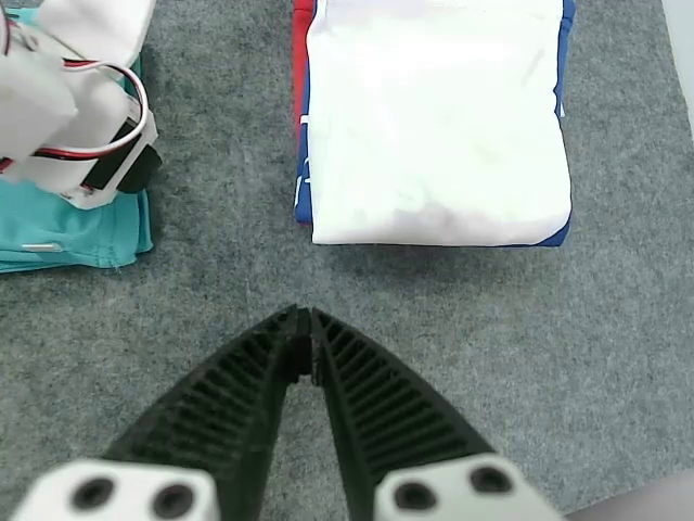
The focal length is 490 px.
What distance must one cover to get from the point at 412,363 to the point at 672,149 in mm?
316

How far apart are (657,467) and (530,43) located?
0.322 metres

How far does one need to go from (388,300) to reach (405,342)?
2.9 cm

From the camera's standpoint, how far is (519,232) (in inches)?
10.88

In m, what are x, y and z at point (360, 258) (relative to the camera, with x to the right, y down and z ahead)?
(0.013, 0.003, 0.318)

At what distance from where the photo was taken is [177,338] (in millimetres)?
274

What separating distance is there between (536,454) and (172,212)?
0.938 feet

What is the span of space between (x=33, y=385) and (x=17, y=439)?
26mm

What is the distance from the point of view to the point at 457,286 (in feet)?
1.114

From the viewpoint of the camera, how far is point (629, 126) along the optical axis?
42.1 centimetres

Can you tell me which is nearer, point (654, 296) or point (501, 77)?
point (501, 77)

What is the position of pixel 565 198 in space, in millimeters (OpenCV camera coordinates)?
(126, -32, 278)

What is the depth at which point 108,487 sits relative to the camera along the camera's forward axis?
0.072m

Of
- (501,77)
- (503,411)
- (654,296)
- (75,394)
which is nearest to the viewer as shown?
(75,394)

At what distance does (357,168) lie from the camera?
0.894 ft

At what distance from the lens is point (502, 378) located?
34.0 centimetres

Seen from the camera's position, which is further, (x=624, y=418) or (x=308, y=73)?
(x=624, y=418)

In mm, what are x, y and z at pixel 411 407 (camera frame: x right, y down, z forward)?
(14, 29, 95)

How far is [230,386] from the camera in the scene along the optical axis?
0.328ft

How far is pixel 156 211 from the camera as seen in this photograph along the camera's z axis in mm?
280

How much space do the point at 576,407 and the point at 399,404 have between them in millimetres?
314

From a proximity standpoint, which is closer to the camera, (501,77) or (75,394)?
(75,394)

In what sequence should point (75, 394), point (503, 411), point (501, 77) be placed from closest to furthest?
point (75, 394) → point (501, 77) → point (503, 411)
